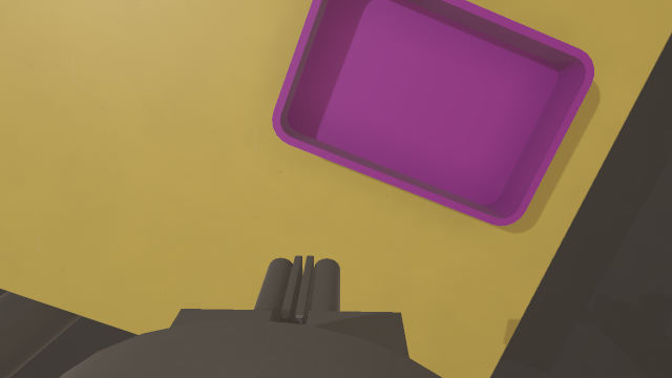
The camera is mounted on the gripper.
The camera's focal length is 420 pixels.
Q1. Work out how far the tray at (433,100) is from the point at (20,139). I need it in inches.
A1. 14.8

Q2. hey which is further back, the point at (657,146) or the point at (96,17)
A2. point at (657,146)

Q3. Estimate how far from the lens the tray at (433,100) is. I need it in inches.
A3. 14.5

